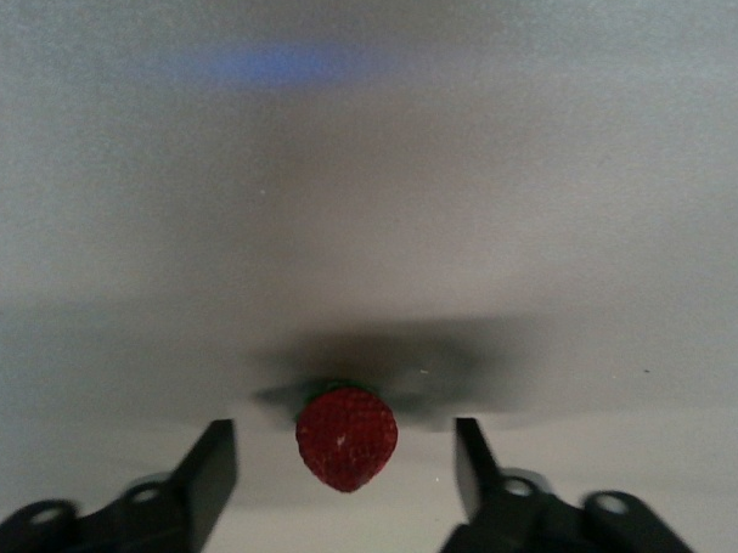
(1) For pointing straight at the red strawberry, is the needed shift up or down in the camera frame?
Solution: up
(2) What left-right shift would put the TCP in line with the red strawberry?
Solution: 0.002 meters right
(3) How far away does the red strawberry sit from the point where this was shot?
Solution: approximately 0.139 meters
